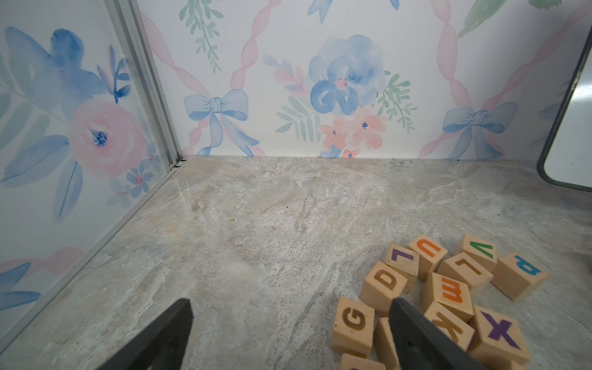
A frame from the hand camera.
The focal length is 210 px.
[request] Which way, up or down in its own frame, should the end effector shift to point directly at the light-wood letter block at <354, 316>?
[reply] It's down.
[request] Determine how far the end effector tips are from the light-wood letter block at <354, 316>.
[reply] Distance is 10.3 cm.
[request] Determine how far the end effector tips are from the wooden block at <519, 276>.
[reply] Distance is 24.6 cm.
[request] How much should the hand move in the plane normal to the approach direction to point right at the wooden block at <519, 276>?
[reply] It's 22.1 cm to the right and 7.3 cm down in the gripper's frame.
